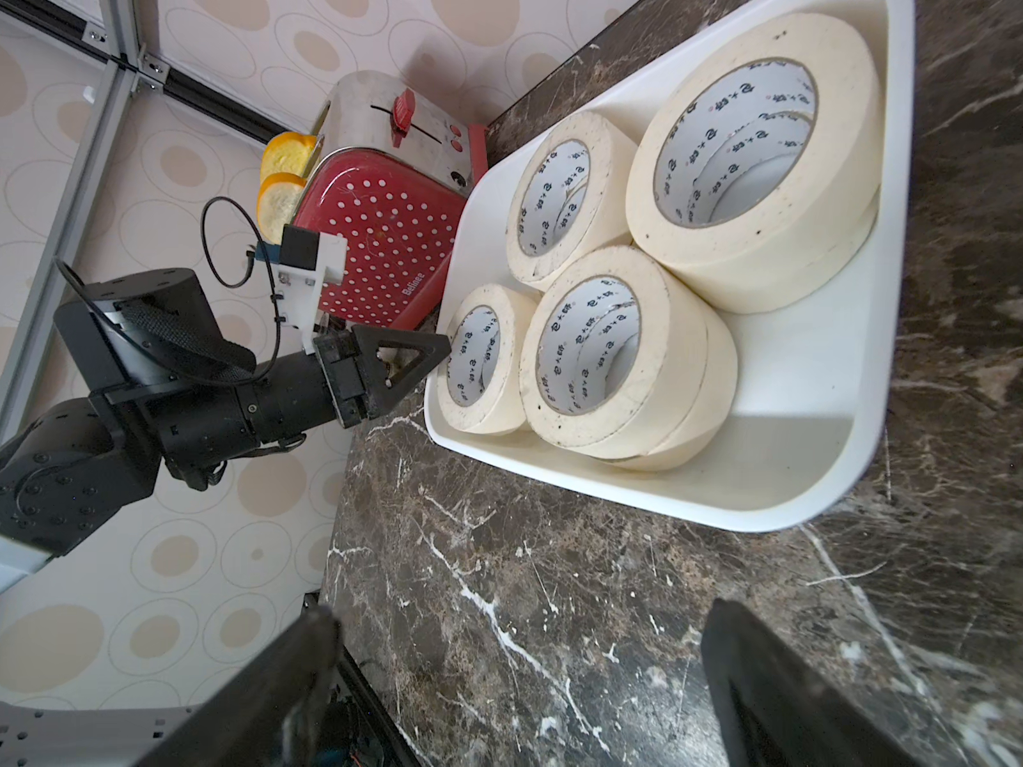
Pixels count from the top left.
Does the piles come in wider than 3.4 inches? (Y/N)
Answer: Y
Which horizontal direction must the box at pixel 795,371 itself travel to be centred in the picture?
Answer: left
